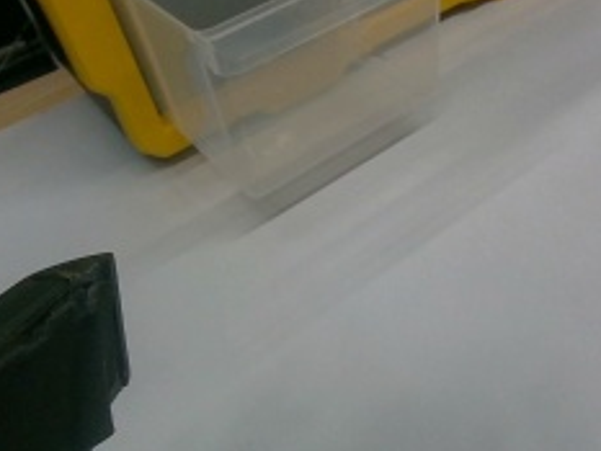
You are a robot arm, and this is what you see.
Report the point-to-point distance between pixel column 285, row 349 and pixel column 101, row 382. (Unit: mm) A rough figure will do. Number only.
138
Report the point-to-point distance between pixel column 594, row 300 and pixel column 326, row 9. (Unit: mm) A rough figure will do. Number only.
149
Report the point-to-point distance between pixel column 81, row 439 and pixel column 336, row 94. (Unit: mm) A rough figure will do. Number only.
192
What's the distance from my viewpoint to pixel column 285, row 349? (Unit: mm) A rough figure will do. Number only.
217
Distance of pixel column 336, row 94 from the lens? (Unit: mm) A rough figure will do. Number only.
244
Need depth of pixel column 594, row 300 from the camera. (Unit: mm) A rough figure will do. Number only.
206
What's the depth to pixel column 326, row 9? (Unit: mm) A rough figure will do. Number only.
205
